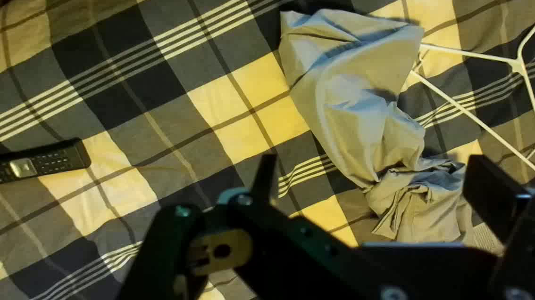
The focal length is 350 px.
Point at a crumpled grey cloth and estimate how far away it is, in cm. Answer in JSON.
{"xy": [353, 88], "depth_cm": 55.3}
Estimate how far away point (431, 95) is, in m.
0.630
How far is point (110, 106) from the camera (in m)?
0.575
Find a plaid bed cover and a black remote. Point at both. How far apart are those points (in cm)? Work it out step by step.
Plaid bed cover: at (221, 98), depth ~ 58.5 cm
Black remote: at (47, 161), depth ~ 58.5 cm
Offset across the image ~ 31.3 cm
Depth offset = 58.5 - 58.5 = 0.0 cm
Total distance = sqrt(offset across the image**2 + depth offset**2) = sqrt(31.3**2 + 0.0**2) = 31.3 cm
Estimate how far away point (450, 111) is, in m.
0.643
